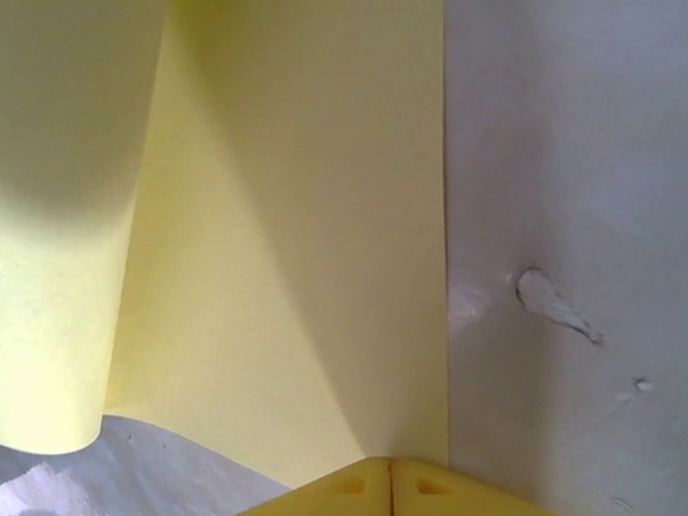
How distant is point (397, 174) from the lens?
0.246 feet

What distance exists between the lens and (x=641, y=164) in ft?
0.19

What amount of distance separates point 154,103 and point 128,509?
4.86 inches

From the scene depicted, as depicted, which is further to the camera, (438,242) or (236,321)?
(236,321)

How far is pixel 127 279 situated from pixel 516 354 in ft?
0.28

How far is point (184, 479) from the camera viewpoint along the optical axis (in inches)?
5.45

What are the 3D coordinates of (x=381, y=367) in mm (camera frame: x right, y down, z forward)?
(6, 17, 86)

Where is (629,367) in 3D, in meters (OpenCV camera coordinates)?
(0.033, 0.013, 0.063)

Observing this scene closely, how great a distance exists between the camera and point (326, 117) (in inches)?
3.12

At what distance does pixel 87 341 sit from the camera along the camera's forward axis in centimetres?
11.4

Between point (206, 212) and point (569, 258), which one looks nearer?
point (569, 258)

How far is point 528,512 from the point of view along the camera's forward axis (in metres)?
0.07

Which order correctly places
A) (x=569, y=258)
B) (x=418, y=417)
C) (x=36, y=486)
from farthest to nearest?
(x=36, y=486), (x=418, y=417), (x=569, y=258)

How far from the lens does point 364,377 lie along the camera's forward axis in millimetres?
89

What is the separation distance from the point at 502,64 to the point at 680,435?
0.05 metres

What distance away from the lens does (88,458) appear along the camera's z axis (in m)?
0.17

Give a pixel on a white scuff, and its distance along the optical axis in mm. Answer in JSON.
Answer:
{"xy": [556, 307], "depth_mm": 67}

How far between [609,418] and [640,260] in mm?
21
